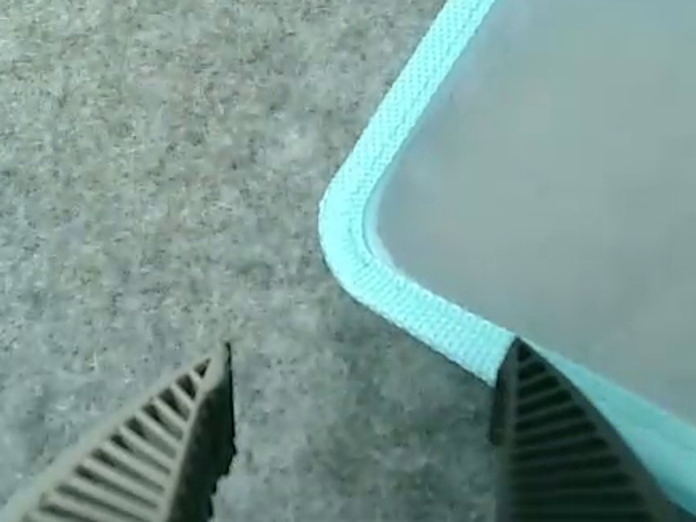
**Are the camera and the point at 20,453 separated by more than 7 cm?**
yes

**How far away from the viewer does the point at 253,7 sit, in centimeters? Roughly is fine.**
Somewhere near 19 cm.

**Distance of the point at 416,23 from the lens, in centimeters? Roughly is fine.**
Its depth is about 18 cm.

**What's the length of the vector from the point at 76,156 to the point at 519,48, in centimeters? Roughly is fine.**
About 11 cm.

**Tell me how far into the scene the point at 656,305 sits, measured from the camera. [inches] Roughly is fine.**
The point at 656,305 sits about 6 in away.

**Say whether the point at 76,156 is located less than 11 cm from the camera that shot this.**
no

